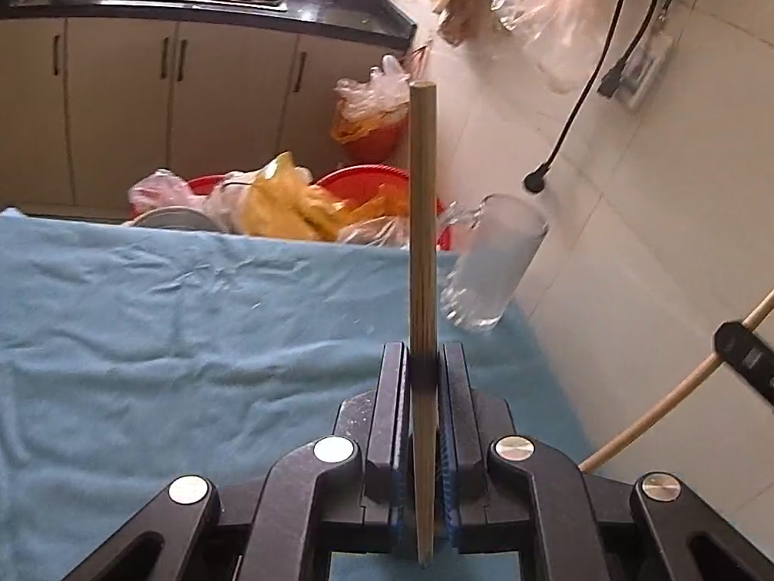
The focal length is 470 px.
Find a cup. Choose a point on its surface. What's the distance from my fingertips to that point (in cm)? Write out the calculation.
Where the fingertips would meet: pixel (422, 357), depth ≈ 13.1 cm
Cup: pixel (506, 226), depth ≈ 49.8 cm
Ahead = object depth − fingertip depth = 49.8 − 13.1 = 36.7 cm
Right of the fingertips ≈ 8.8 cm
Down from the fingertips ≈ -4.3 cm
Straight-line distance = √(ahead² + right² + down²) = √(36.7² + 8.8² + (-4.3)²) = 38.0 cm
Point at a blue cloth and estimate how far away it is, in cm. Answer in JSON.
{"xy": [97, 365], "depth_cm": 35.2}
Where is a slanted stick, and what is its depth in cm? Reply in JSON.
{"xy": [421, 91], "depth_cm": 10.0}
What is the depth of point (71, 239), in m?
0.45
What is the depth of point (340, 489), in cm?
7.2
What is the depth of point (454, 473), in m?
0.07
